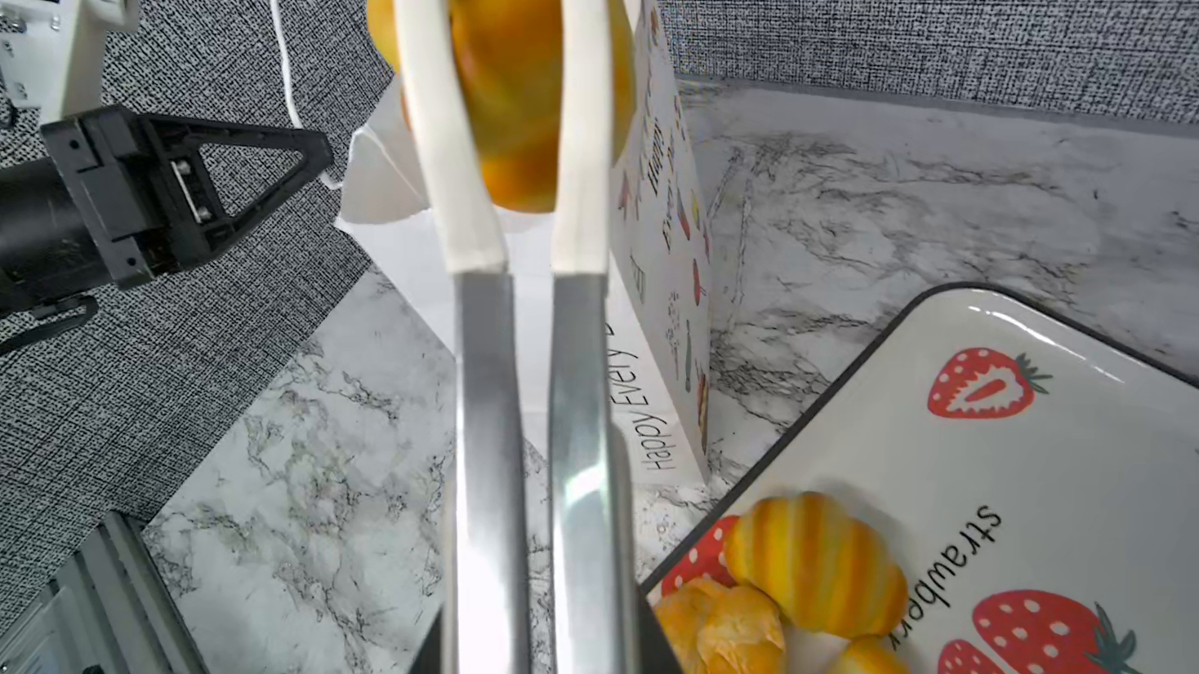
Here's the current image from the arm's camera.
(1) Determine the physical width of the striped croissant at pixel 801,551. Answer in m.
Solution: 0.061 meters
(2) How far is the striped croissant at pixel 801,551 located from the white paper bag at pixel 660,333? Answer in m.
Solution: 0.139 meters
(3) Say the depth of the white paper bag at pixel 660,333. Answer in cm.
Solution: 27.1 centimeters
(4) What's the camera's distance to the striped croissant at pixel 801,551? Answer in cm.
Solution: 29.4 centimeters
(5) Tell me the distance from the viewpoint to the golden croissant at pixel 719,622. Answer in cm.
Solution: 29.4 centimeters
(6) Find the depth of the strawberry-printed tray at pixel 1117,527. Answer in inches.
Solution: 11.5 inches
